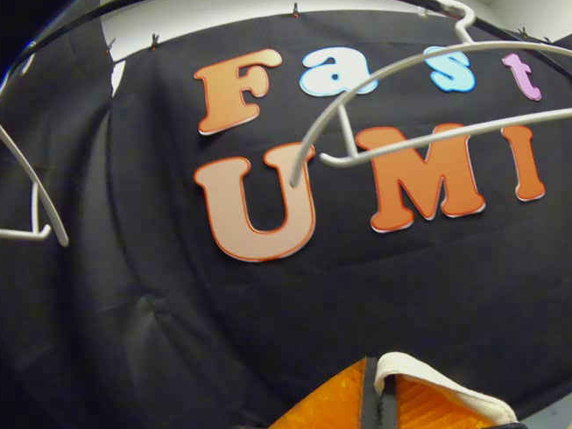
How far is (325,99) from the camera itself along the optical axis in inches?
28.45

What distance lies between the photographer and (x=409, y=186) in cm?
66.2

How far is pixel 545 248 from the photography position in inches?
22.46

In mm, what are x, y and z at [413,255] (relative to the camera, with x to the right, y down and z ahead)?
(325, 120, 657)

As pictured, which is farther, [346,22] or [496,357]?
[346,22]

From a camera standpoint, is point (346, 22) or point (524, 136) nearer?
point (524, 136)

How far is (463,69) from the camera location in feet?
2.096

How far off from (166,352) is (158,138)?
674mm

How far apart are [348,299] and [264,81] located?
0.739 meters

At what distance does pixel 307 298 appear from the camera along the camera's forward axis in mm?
700

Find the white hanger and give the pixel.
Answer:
(467, 99)

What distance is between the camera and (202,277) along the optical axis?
745 mm

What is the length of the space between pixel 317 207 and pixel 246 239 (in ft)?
0.668

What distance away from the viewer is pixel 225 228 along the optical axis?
724 millimetres

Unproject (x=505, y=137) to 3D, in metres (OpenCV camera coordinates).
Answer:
(0.626, -0.282, 0.615)

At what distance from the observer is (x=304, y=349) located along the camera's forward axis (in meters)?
0.707

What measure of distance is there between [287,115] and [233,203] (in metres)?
0.303
